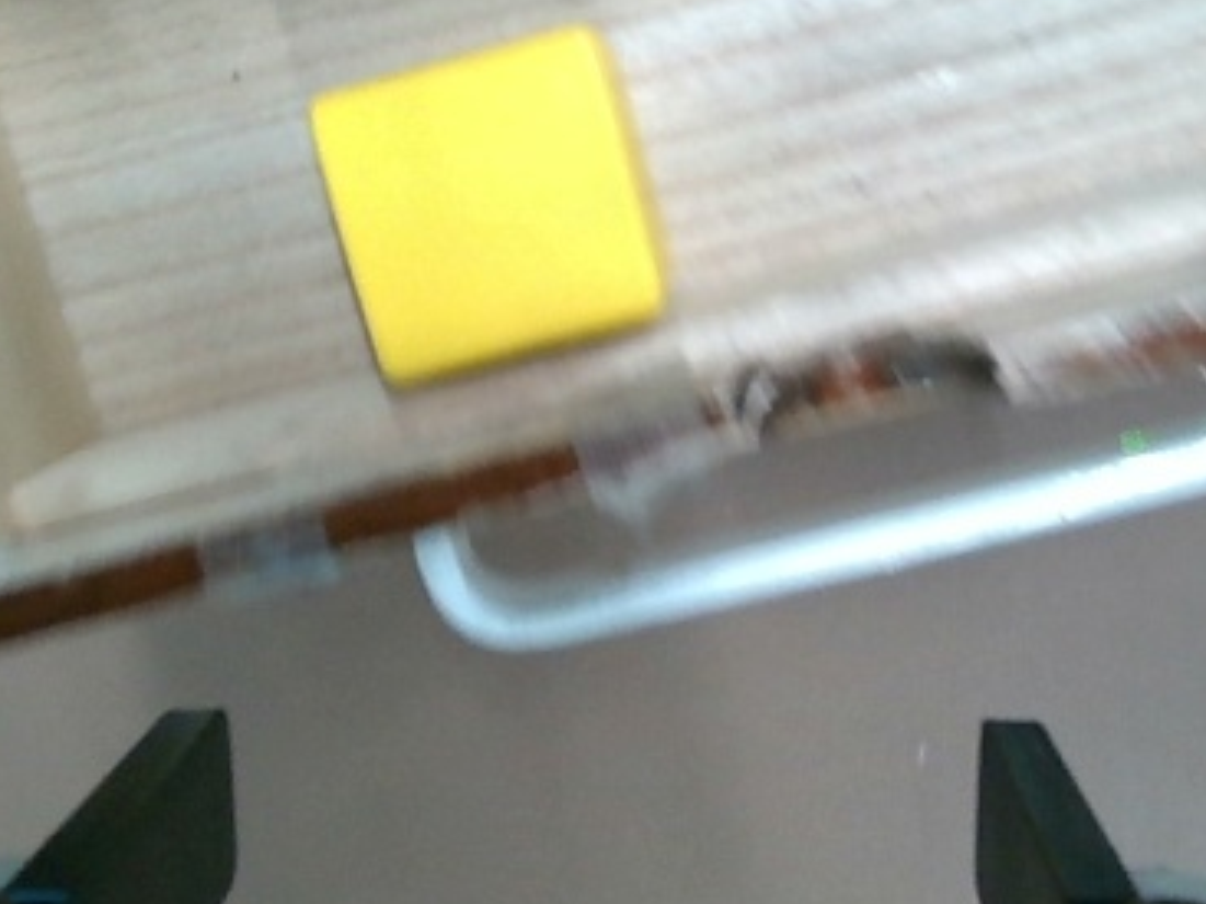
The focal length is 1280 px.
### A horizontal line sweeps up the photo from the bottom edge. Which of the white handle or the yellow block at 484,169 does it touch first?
The white handle

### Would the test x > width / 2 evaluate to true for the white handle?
Yes

